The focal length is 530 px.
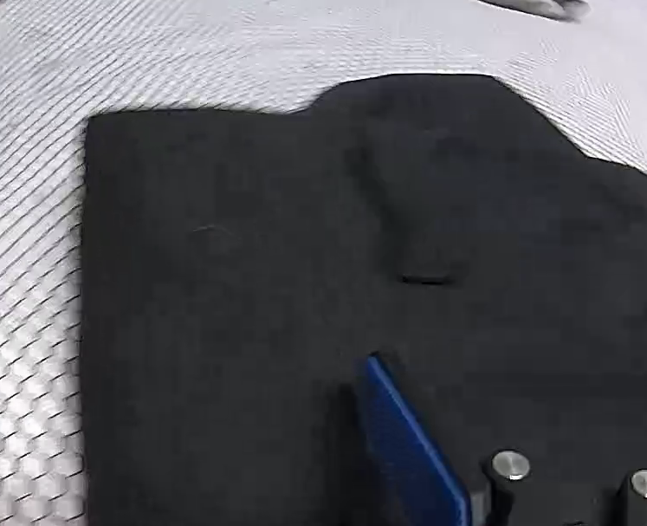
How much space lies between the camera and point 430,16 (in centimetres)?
55.8

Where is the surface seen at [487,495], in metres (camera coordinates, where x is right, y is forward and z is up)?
(0.027, 0.074, -0.034)

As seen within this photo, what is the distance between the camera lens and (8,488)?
0.150m

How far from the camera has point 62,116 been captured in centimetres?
31.0

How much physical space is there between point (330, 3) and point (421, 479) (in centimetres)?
54.0

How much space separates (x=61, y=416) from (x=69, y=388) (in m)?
0.013

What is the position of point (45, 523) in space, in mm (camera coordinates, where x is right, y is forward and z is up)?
(-85, 146, -90)

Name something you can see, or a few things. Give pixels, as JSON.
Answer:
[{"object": "black pants", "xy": [360, 340]}]

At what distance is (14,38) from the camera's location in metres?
0.388

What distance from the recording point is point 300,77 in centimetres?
40.6

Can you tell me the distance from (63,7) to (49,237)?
335 mm

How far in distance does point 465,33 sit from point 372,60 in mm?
166

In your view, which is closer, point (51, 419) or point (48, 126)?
point (51, 419)

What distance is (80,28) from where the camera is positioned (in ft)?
1.364

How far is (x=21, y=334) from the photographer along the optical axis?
0.641 ft

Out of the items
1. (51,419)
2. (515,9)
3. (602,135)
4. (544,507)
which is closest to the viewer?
(544,507)

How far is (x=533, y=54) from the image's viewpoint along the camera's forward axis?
53.8 centimetres
